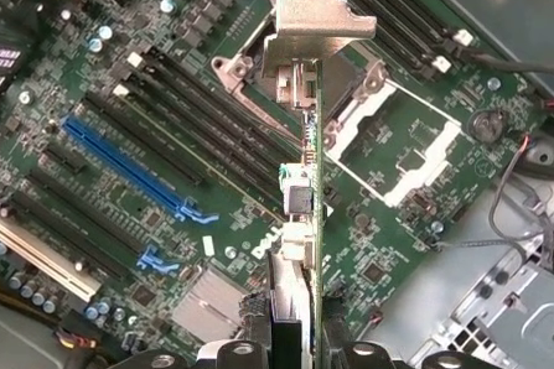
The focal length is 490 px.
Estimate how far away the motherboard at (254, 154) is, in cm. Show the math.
Actual size: about 29.1 cm
Endpoints: (52, 4), (413, 272)
Apparent size = sqrt((413 - 52)^2 + (272 - 4)^2) = 450 px
Distance from the camera = focal length * actual size / apparent size = 490 * 29.1 / 450 = 31.7 cm
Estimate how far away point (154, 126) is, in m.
0.311
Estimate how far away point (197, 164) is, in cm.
31.6
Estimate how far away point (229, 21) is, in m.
0.303
